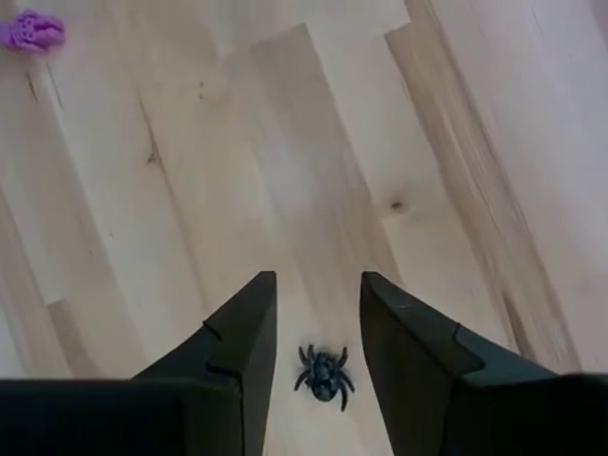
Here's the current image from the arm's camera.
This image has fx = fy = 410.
Q1. Pixel <342, 153> to the black spider at <323, 374>, how far?
Options: 10.2 centimeters | 19.6 centimeters | 5.3 centimeters
A1. 10.2 centimeters

Q2. So is the black spider at <323, 374> further from the camera than 29 centimeters, would you say?
Options: No | Yes
A2. No

Q3. Depth of pixel <143, 107> from the viewer?
Options: 52.7 centimeters | 32.4 centimeters | 85.8 centimeters | 19.9 centimeters
A3. 19.9 centimeters

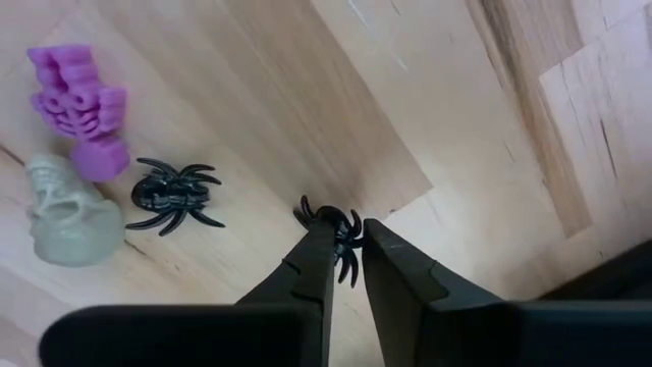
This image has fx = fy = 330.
Q4. Pixel <540, 75> to the tabletop at <458, 134>, how far?
Options: 1.4 centimeters | 2.8 centimeters
A4. 2.8 centimeters

Q5. So is the tabletop at <458, 134> further from the camera than 4 centimeters, would you say?
Options: No | Yes
A5. Yes

Q6. Depth of pixel <113, 19> from the viewer?
Options: 1.9 centimeters | 8.1 centimeters | 4.0 centimeters
A6. 8.1 centimeters

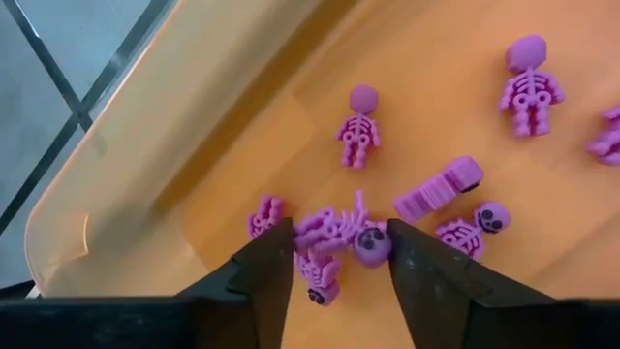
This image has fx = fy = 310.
Q7. The glossy orange tray at <126, 184> to the ribbed purple skeleton at <334, 233>, how far?
Options: 3.2 centimeters | 9.7 centimeters | 5.6 centimeters
A7. 9.7 centimeters

Q8. So is the glossy orange tray at <126, 184> further from the camera than 11 centimeters, would you say?
Options: No | Yes
A8. Yes

Q9. Depth of pixel <412, 305> from the viewer?
Options: 16.3 centimeters | 8.4 centimeters
A9. 8.4 centimeters

